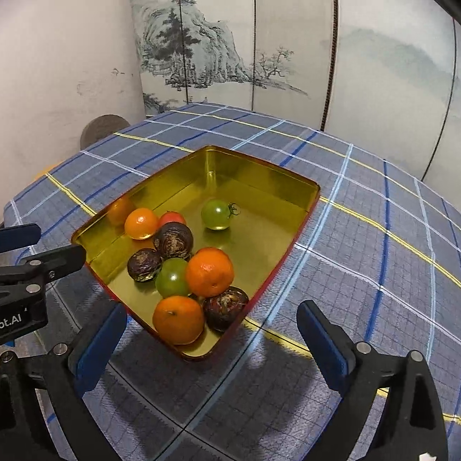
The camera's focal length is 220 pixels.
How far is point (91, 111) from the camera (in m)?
1.248
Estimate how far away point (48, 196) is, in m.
0.324
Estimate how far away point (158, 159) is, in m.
0.376
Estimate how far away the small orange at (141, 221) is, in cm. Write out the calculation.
Real span ≈ 3.5 cm
Edges: (141, 207), (141, 239)
Span in the image = 239 − 207 = 32 px
Depth = focal length × real span / span in the image = 220 × 3.5 / 32 = 24.1 cm
